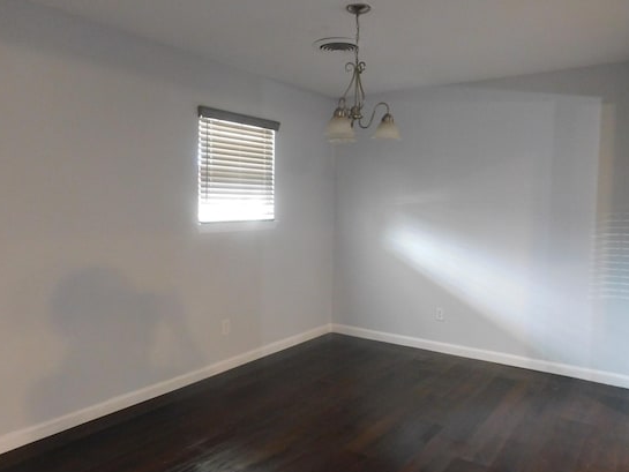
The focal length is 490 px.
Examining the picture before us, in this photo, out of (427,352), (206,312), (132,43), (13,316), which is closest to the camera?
(13,316)

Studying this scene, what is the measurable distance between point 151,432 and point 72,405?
1.69 feet

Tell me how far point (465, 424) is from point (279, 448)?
3.91 feet

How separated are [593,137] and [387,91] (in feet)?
6.10

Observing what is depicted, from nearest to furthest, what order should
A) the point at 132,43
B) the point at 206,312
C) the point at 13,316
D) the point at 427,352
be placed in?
the point at 13,316 → the point at 132,43 → the point at 206,312 → the point at 427,352

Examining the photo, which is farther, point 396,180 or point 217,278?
point 396,180

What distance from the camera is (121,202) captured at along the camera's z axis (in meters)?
3.18

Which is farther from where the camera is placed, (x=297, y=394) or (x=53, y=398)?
(x=297, y=394)

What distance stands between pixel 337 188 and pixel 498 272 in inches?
71.8

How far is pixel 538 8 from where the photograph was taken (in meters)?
2.65

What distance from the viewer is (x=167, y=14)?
2.81 metres

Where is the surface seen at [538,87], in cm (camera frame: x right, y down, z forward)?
(183, -122, 396)

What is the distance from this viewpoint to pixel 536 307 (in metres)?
4.06

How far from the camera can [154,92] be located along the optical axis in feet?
11.0

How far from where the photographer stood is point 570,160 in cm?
384

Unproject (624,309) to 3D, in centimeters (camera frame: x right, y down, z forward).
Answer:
(237, 56, 369)

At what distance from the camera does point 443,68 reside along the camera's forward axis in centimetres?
385

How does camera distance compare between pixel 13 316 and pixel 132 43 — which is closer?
pixel 13 316

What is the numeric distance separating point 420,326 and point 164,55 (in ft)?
10.6

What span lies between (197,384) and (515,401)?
231 centimetres

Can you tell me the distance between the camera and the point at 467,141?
4317 mm

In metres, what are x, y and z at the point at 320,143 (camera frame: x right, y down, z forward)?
(0.06, -0.93, 4.93)

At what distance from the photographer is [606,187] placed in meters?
3.70
